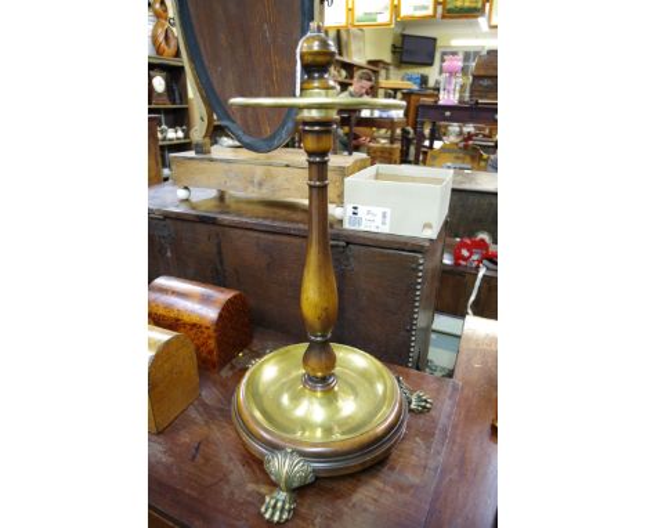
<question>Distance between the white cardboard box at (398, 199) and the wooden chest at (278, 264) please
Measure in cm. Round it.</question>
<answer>35 cm</answer>
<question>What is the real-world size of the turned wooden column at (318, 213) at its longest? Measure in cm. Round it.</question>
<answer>58 cm</answer>
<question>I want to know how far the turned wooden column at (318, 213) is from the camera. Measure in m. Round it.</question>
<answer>0.84 m</answer>
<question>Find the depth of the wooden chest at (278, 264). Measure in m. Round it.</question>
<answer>1.33 m</answer>
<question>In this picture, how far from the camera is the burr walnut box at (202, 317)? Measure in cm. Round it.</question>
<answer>116 cm</answer>
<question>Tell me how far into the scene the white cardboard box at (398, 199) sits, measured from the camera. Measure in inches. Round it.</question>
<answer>46 in</answer>
